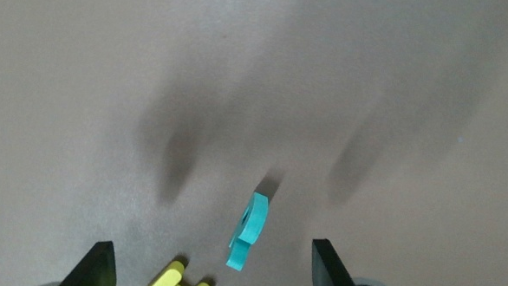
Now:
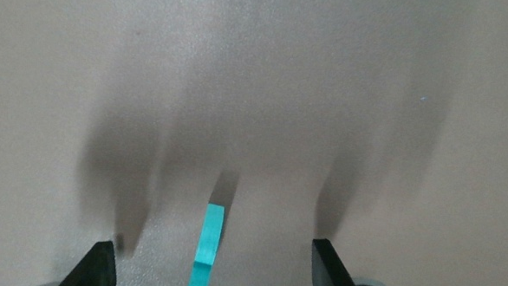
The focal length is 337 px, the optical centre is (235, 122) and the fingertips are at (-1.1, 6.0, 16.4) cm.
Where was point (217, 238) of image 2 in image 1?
[261, 223]
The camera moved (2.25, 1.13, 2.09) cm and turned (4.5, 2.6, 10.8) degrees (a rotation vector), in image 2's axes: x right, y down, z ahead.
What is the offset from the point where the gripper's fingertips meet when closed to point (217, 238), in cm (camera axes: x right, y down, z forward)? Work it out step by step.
Same point in image 1: (261, 223)
Lens distortion: small
Corrected for the turn = (261, 223) rotated by (-4.5, -2.6, -10.8) degrees = (268, 247)
Parallax in x = 268 − 217 = 51 px
Pixels from centre = 268 − 235 = 33 px
Depth = (focal length × move right − pixels from centre × move ahead) / parallax = (337 × 2.25 − 33 × 2.09) / 51 = (758.25 − 68.97) / 51 = 689.28 / 51 = 13.5 cm
Right of the camera = (x − centre x) × depth / focal length = (217 − 235) × 13.5 / 337 = -0.7 cm
Down from the camera = (y − centre y) × depth / focal length = (238 − 122) × 13.5 / 337 = 4.6 cm
From the fingertips = (right, down, depth) − fingertips = (-0.7, 4.6, 13.5) − (-1.1, 6.0, 16.4) = (0.4, -1.4, -2.9) cm
Between the fingers? maybe
